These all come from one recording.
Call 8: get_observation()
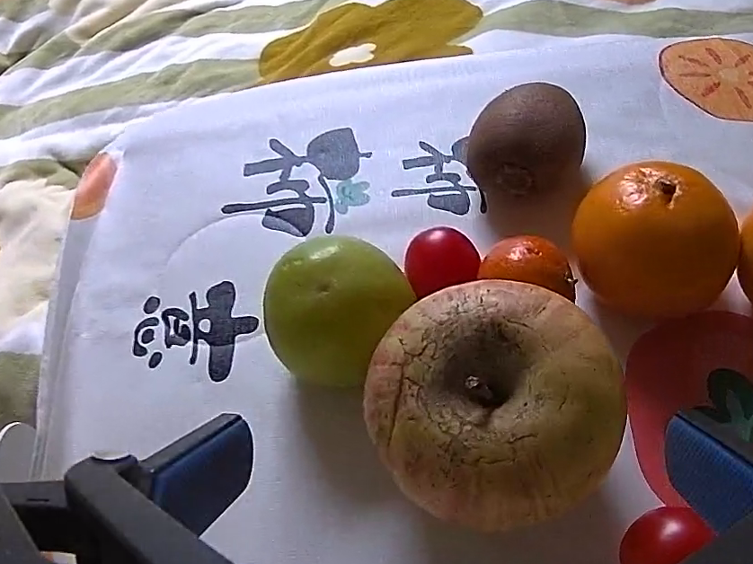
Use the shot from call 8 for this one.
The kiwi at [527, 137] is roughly 2.0 inches across.
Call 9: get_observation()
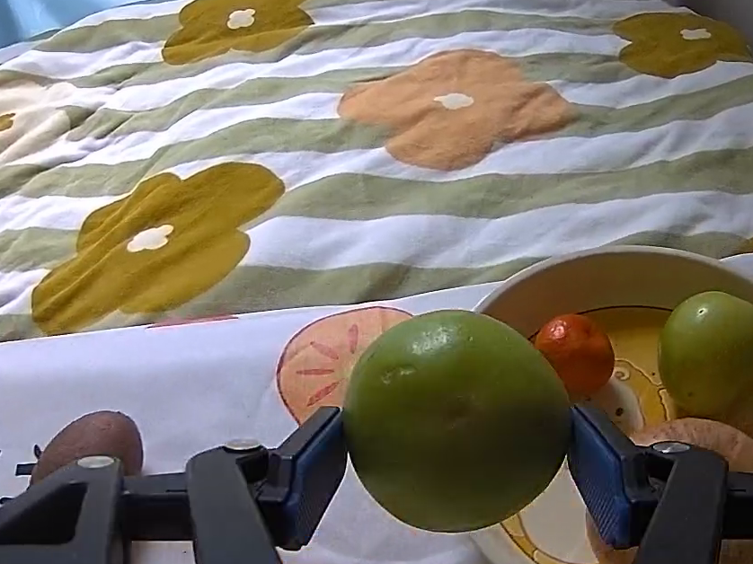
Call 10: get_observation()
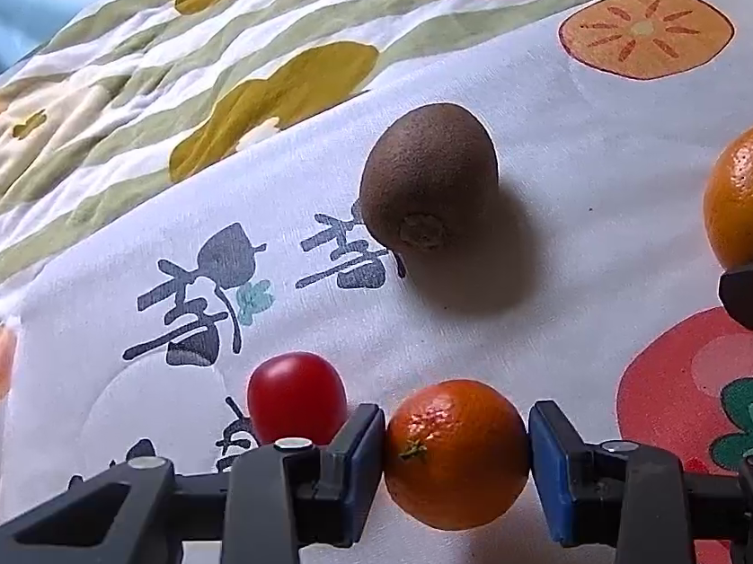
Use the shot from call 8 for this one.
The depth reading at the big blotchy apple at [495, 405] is 6.7 inches.
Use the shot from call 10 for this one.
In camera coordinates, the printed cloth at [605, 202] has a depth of 9.3 inches.
